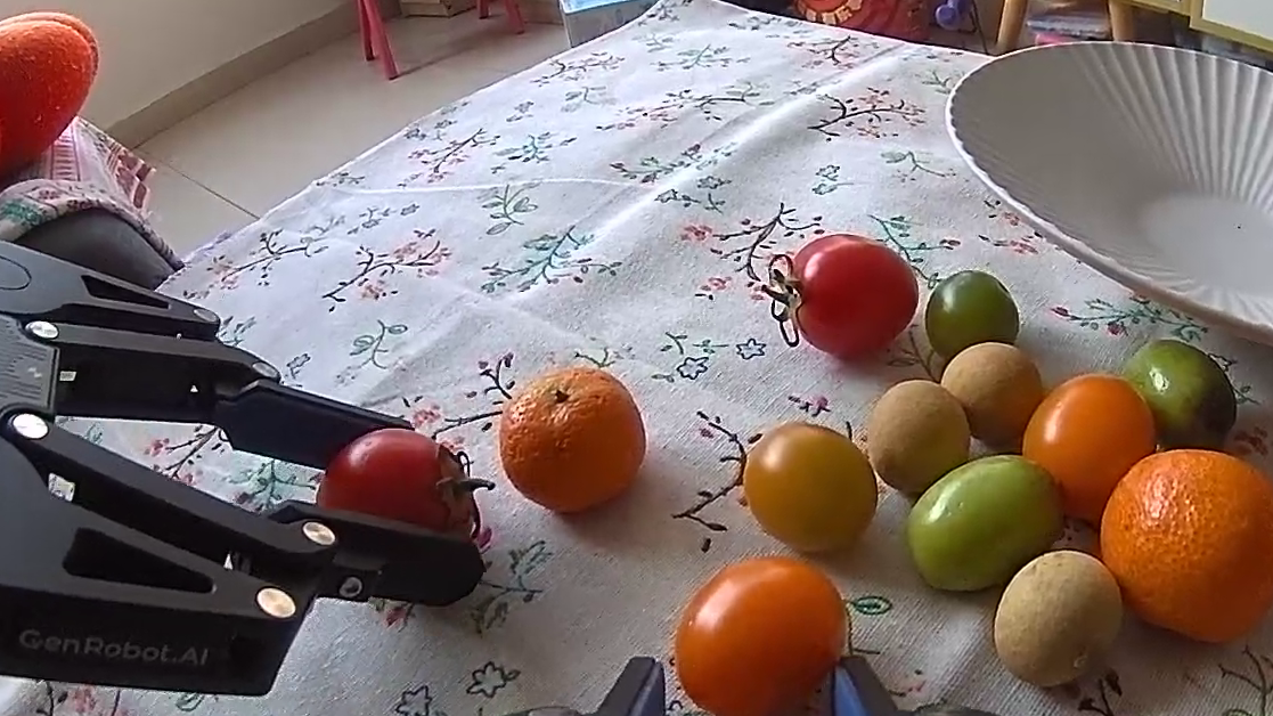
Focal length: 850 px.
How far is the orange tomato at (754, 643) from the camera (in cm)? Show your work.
Real size ~ 3.3 cm
Edges: (710, 713), (807, 562)
Size in pixels = sqrt((807 - 710)**2 + (713 - 562)**2) = 179 px
Depth = focal length * real size / size in pixels = 850 * 3.3 / 179 = 15.7 cm
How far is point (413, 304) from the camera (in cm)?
29.2
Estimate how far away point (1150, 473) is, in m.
0.159
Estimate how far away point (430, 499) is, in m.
0.183
